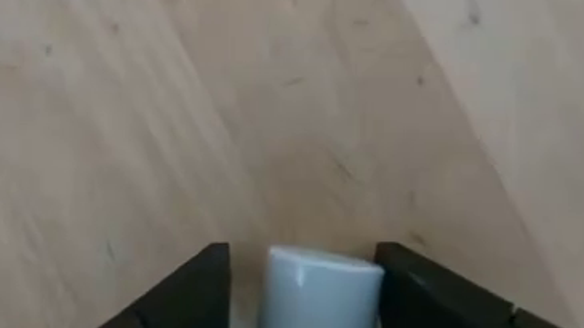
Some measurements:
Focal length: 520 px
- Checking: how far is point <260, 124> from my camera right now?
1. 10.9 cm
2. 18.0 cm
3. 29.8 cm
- 1
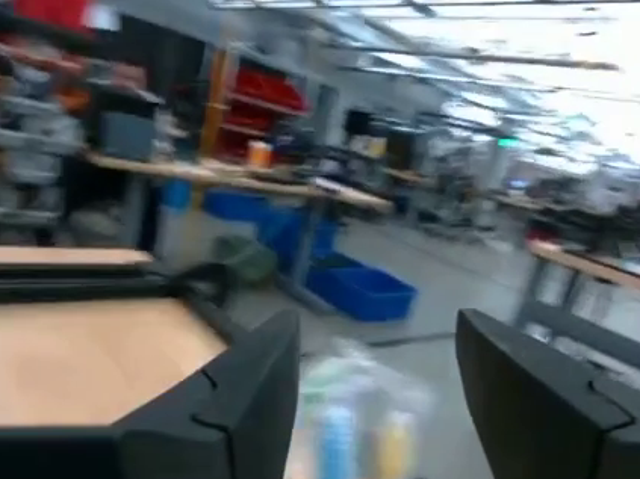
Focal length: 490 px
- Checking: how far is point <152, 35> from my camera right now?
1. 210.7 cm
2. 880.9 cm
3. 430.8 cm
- 3
